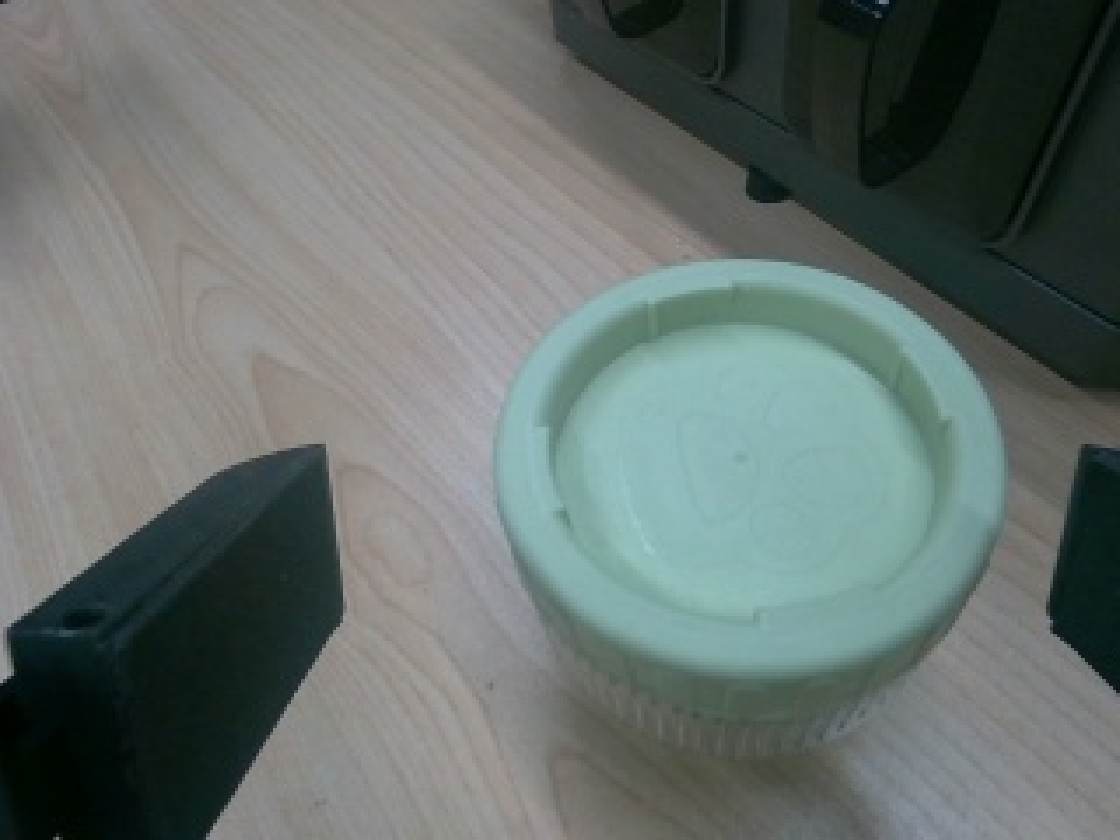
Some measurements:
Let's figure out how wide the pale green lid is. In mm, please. 74
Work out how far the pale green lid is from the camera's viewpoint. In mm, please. 127
